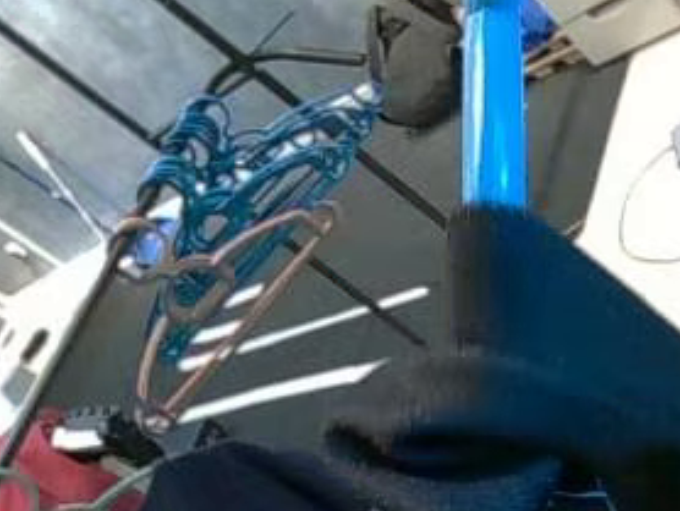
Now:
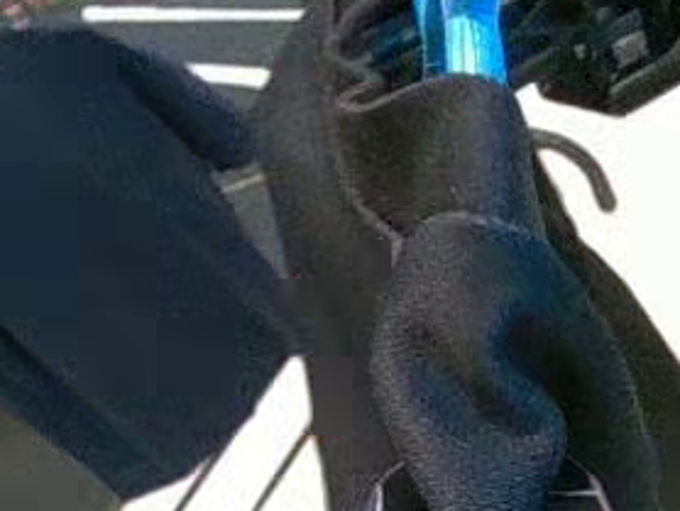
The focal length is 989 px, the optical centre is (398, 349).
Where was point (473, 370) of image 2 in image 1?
moved
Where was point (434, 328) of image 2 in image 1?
moved
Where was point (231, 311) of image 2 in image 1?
out of view
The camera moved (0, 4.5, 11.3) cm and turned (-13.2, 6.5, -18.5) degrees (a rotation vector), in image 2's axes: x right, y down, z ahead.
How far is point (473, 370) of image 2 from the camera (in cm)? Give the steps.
Same point in image 1: it moved, so can't triangulate
Estimated depth ~ 9.0 cm
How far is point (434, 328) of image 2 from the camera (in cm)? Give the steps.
Same point in image 1: it moved, so can't triangulate
Estimated depth ~ 9.2 cm
